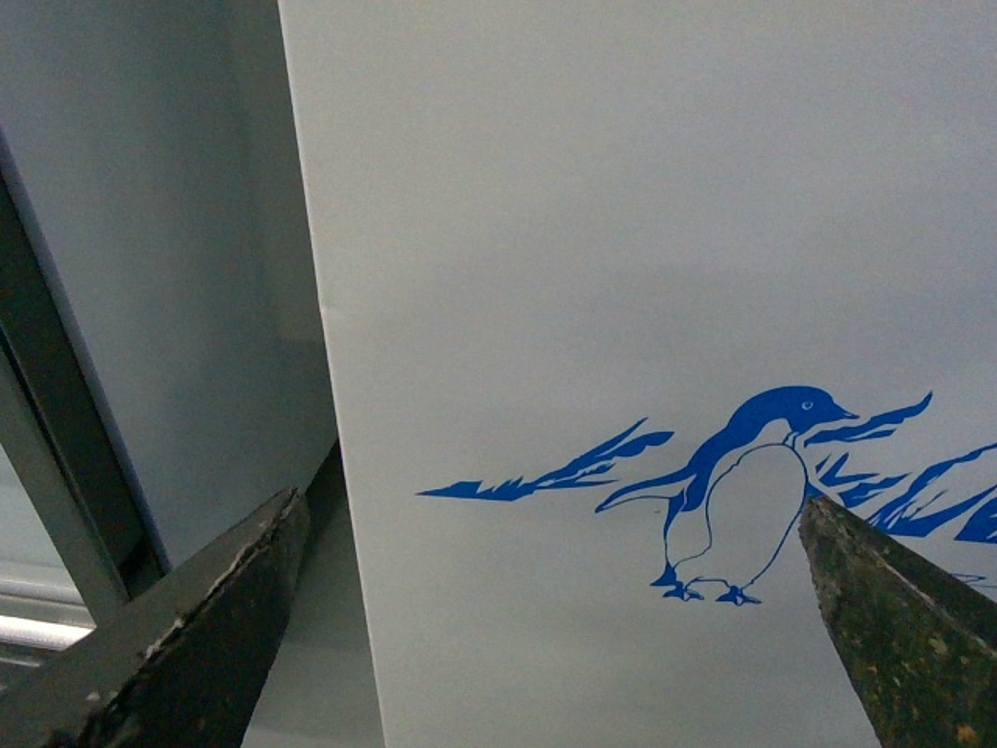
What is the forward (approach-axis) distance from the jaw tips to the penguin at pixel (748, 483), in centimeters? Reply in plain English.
The gripper's remaining advance to be level with the penguin at pixel (748, 483) is 13.0 cm.
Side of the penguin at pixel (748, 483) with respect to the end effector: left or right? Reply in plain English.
From the hand's current position, the penguin at pixel (748, 483) is to the right.
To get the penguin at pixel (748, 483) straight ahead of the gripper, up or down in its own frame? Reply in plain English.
For pointing at the penguin at pixel (748, 483), the required vertical shift in the tool frame is down.
